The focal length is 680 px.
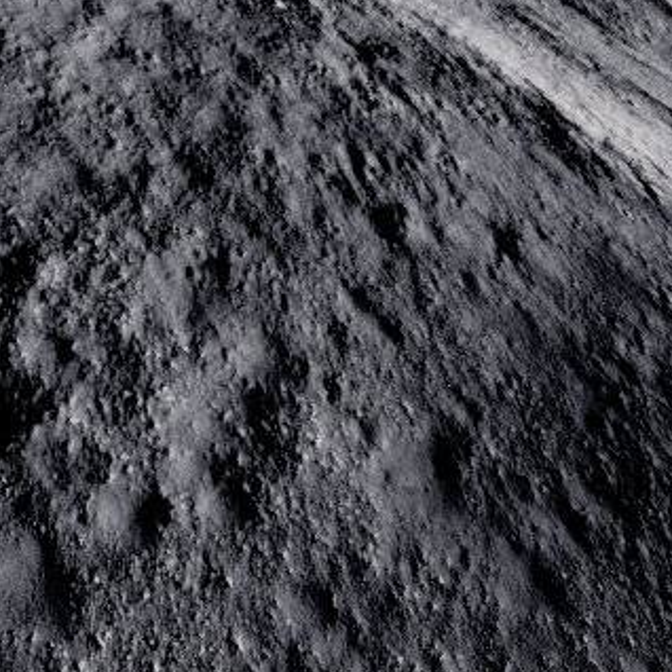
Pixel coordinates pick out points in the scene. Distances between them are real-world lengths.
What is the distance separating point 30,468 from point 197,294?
137 inches

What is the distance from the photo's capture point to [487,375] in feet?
37.1

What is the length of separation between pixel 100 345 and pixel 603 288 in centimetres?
1076

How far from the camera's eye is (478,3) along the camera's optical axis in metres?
39.2

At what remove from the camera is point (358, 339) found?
1049 centimetres

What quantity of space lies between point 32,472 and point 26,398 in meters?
0.88

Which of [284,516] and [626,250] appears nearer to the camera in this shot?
[284,516]

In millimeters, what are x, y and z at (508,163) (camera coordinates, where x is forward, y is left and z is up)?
(17548, -4293, 4474)

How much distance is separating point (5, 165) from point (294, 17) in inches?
476

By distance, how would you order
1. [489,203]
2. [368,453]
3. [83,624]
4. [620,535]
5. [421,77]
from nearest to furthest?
[83,624] → [368,453] → [620,535] → [489,203] → [421,77]

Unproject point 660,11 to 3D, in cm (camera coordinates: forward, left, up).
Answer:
(6826, -3164, 3238)

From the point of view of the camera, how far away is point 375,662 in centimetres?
751

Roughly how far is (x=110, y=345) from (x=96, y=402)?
2.80ft

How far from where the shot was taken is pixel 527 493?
32.9ft

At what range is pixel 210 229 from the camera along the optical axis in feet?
34.6

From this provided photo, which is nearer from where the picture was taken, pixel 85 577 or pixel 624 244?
pixel 85 577

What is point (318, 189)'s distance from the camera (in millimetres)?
12654

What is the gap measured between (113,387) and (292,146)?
7155mm

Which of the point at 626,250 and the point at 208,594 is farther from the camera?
the point at 626,250

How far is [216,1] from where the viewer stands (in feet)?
54.6

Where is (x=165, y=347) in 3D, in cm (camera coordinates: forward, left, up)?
(866, 224, -12)

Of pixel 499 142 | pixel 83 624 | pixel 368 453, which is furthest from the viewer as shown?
pixel 499 142

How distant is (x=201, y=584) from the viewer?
711 centimetres
